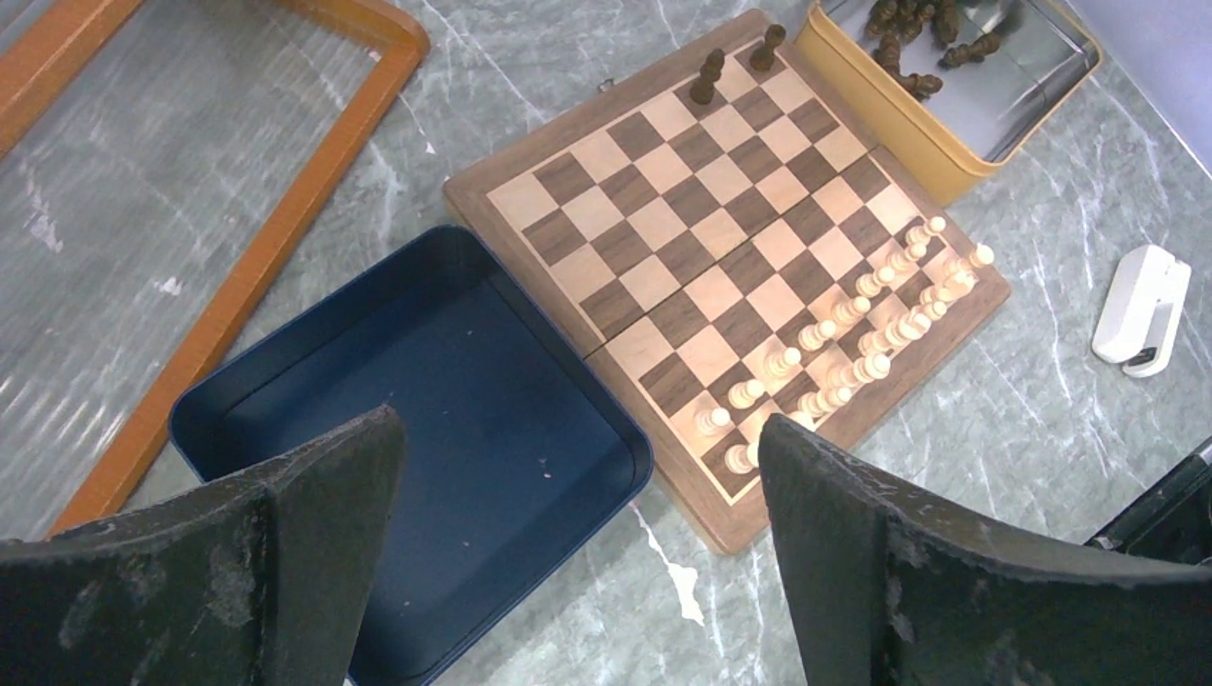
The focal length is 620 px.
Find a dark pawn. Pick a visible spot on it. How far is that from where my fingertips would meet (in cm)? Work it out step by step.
Where the fingertips would meet: pixel (578, 419), depth ~ 14.9 cm
Dark pawn: pixel (709, 75), depth ~ 41.8 cm
Ahead = object depth - fingertip depth = 41.8 - 14.9 = 26.9 cm
Right of the fingertips ~ 7.8 cm
Down from the fingertips ~ -20.2 cm
Straight-line distance = sqrt(ahead**2 + right**2 + down**2) = sqrt(26.9**2 + 7.8**2 + (-20.2)**2) = 34.5 cm
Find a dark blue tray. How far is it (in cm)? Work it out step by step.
Pixel: (430, 342)
Edge pixels: (310, 310), (526, 593)
Apparent size = sqrt((526 - 310)**2 + (593 - 310)**2) = 356 px
Actual size ~ 19.8 cm
Depth = focal length * actual size / apparent size = 620 * 19.8 / 356 = 34.5 cm
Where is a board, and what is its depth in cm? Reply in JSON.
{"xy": [688, 222], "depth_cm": 41.0}
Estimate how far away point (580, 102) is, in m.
0.452
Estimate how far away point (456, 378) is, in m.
0.379
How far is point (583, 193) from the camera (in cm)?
40.3
